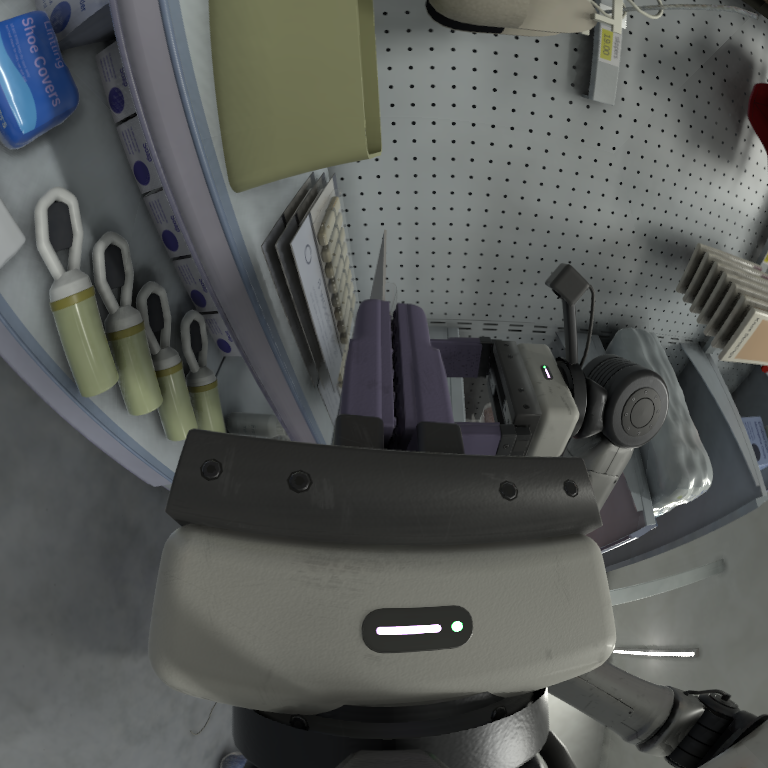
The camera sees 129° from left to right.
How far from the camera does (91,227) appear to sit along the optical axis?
26.5 cm

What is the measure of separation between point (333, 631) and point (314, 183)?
16.41 inches

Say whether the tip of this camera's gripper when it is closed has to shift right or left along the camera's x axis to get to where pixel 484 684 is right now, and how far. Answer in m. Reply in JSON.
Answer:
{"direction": "right", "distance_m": 0.017}

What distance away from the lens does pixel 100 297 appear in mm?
302

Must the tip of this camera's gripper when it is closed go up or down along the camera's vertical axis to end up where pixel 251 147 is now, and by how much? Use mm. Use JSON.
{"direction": "up", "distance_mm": 134}

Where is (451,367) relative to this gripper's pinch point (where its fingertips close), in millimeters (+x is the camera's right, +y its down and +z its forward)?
(64, 1, 187)

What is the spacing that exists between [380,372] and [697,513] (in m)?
0.900

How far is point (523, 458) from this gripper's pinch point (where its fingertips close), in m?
0.074

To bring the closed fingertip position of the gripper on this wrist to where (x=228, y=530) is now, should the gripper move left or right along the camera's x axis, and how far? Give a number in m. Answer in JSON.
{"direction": "left", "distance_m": 0.029}

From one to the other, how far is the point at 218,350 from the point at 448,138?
52.5 cm

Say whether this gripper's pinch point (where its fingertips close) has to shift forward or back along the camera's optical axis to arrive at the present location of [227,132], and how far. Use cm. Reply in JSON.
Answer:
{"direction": "forward", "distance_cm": 2.9}

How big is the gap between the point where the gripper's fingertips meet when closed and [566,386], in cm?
18.0

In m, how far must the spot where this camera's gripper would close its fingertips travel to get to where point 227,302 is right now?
0.165

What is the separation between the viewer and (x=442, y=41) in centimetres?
24.7

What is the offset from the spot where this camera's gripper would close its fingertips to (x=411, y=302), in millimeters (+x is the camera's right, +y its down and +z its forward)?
(48, -126, 455)

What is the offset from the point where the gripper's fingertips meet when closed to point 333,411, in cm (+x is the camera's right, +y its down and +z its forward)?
(-7.3, 5.7, 35.9)

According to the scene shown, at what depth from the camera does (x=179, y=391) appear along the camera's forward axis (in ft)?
1.352

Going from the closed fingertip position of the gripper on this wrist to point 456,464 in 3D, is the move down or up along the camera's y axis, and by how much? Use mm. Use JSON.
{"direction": "down", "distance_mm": 34}

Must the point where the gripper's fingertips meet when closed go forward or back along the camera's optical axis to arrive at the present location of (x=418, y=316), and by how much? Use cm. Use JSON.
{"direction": "back", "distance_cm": 1.9}

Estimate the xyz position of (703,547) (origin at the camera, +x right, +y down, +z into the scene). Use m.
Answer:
(2.317, 1.186, 1.480)
